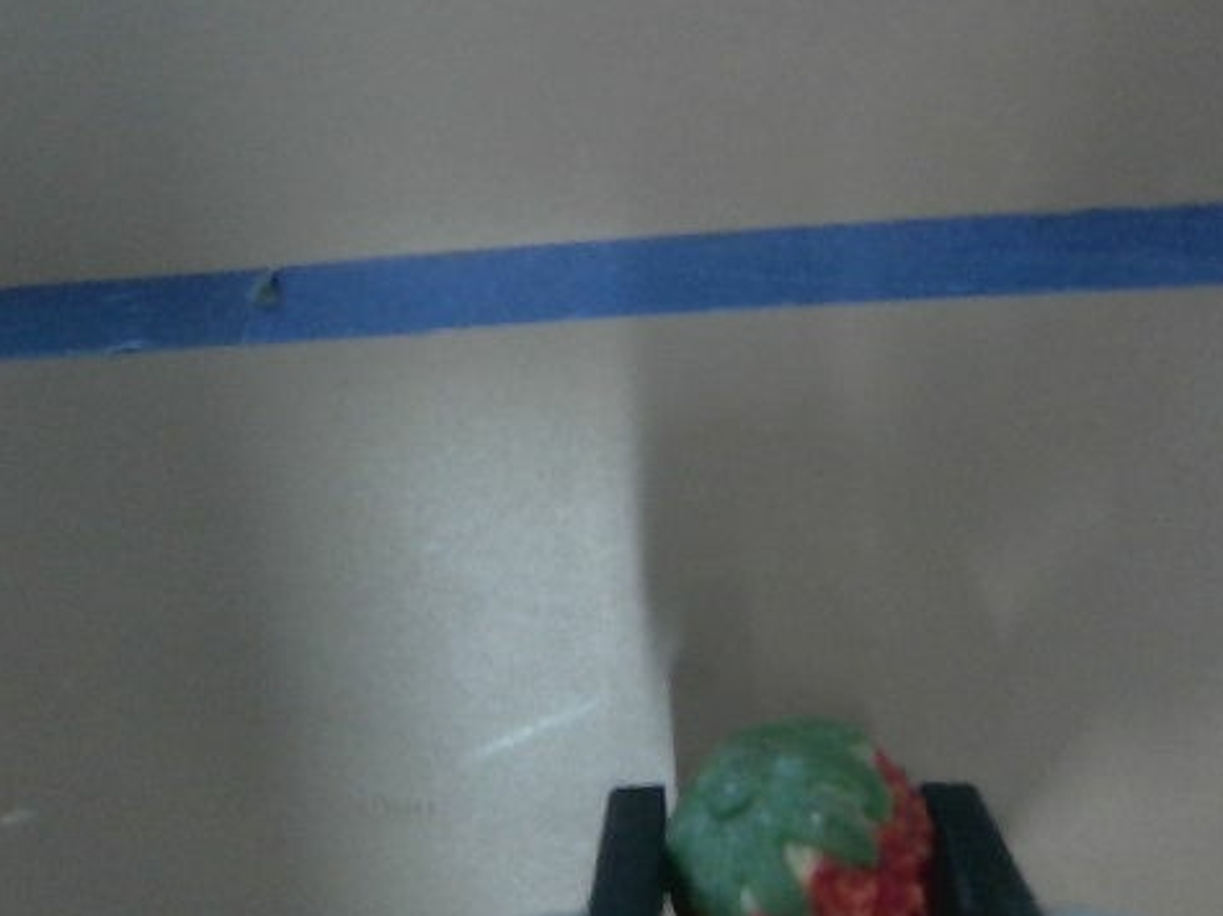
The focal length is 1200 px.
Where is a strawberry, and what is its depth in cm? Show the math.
Position in the image: (798, 837)
Endpoints: (674, 869), (924, 869)
Size in pixels = 924 − 674 = 250 px
Real size ≈ 2.8 cm
Distance from the camera = focal length × real size / size in pixels = 1200 × 2.8 / 250 = 13.4 cm
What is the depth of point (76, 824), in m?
0.17
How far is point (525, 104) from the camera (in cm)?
14.9
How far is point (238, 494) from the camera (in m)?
0.16
